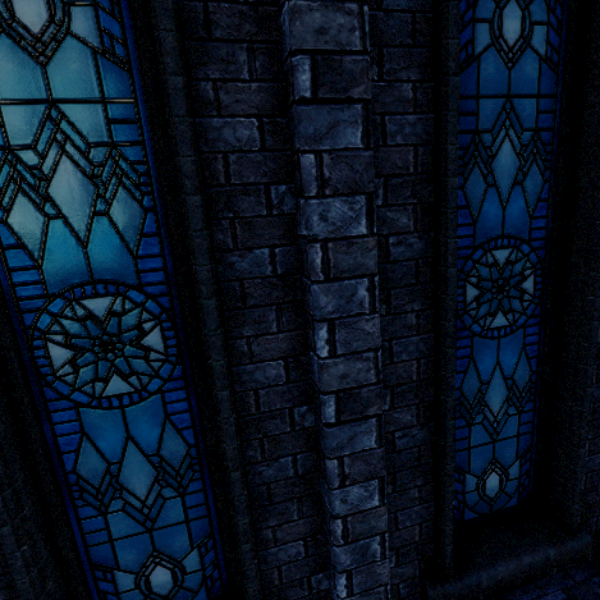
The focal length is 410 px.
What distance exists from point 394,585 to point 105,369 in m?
3.01

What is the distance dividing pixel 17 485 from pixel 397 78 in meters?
3.42

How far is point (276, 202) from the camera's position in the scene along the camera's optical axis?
2.57 m

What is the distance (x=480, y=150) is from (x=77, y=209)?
2793mm

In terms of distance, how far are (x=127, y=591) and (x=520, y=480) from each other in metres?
3.59

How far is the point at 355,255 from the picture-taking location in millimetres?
2459

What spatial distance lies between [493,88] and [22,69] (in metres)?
2.99

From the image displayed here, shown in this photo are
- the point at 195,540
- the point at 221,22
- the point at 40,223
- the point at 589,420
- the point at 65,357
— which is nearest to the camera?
the point at 221,22

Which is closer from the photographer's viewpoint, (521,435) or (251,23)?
(251,23)

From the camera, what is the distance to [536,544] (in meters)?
3.65

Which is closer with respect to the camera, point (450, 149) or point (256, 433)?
point (450, 149)

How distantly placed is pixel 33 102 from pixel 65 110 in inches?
6.1

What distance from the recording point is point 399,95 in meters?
2.59

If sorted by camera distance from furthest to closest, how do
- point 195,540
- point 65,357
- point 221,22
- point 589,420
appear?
point 589,420
point 195,540
point 65,357
point 221,22

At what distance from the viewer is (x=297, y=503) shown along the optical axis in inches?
120

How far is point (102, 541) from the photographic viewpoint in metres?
3.02

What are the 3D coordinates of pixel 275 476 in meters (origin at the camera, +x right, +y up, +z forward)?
(-0.17, -1.29, 2.96)

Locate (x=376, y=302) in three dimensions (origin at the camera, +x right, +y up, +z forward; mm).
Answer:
(492, -21, 2555)

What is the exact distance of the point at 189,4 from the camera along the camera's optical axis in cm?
226

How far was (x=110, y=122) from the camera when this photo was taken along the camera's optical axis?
2.50 meters

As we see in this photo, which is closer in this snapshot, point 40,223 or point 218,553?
point 40,223

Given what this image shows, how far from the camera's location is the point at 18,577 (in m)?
2.57

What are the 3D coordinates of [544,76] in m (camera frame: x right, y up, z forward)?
(1.85, 1.68, 3.04)
